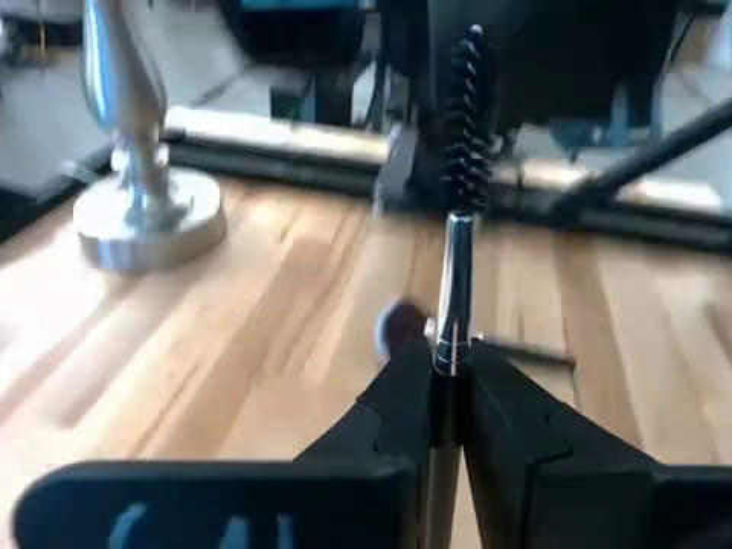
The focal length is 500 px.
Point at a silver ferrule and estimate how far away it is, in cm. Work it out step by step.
Location: (458, 249)
Opposite edges: (450, 374), (460, 214)
Size in the image = √((460 - 450)² + (374 - 214)²) = 160 px
True size ≈ 3.1 cm
Distance = focal length × true size / size in the image = 500 × 3.1 / 160 = 9.7 cm
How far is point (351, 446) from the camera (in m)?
0.06
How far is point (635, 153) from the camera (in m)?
0.50
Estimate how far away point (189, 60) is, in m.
3.69
